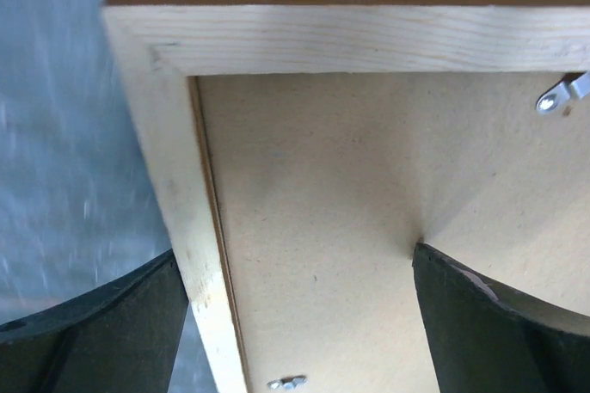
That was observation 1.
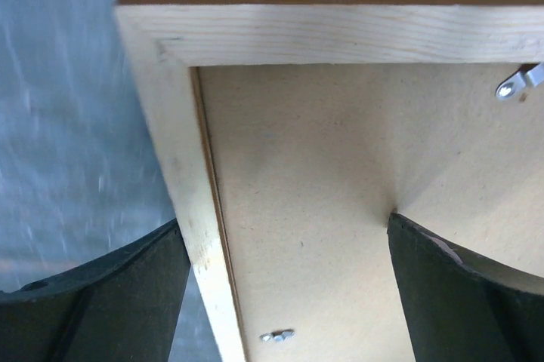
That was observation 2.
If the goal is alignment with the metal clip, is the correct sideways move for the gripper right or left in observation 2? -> right
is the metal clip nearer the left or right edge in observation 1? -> right
